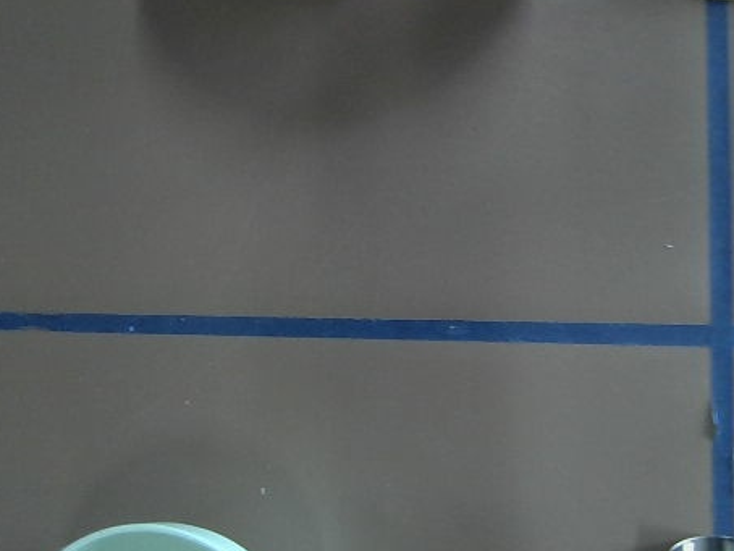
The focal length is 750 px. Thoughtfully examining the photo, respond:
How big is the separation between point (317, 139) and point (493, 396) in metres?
0.154

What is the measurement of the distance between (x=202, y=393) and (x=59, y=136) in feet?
0.518

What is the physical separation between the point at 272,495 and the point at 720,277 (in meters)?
0.236

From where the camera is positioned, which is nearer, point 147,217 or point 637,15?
point 637,15

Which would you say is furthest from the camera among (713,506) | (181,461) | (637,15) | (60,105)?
(60,105)

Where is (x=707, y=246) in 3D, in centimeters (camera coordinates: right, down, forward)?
(15.6, -1.3, 33.7)

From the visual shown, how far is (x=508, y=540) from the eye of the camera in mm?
345

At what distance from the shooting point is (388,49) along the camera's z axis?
37.3 cm

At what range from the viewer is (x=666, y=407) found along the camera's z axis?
1.099 feet

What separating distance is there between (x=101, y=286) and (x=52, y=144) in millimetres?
82

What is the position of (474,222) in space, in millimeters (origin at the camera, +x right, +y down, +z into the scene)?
(52, -26, 359)

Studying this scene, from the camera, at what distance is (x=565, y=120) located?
1.160ft

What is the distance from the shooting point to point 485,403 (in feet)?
1.153

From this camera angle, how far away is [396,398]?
36.0 cm

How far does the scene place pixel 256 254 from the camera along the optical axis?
37.9 centimetres

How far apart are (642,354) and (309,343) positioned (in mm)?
158

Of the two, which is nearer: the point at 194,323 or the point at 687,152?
the point at 687,152

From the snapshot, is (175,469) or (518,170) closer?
(518,170)

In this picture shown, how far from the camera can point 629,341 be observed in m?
0.340

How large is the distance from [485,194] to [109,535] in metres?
0.230

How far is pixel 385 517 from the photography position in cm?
35.7

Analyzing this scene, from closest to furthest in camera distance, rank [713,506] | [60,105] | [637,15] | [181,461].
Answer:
[713,506], [637,15], [181,461], [60,105]

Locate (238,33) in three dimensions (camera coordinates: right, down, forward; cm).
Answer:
(-6.6, -12.5, 39.0)
